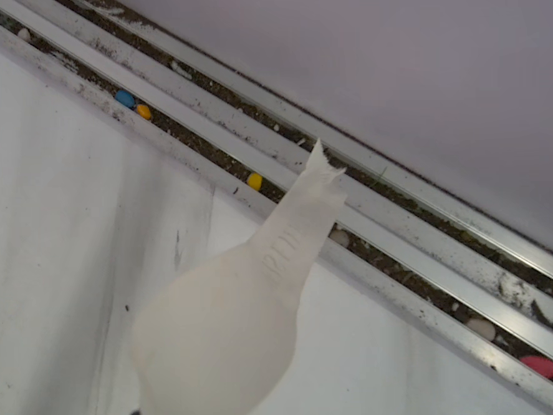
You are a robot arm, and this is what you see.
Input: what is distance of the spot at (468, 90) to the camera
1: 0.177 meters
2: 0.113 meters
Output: 1
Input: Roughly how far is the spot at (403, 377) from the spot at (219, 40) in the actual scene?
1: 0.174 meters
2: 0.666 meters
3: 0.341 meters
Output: 1
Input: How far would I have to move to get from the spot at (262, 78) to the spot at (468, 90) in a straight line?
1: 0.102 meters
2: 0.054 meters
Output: 1
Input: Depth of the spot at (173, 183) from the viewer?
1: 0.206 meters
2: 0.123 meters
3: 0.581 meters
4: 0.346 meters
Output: 1
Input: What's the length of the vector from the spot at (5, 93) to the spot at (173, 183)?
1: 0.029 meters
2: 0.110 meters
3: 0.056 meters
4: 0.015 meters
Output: 2
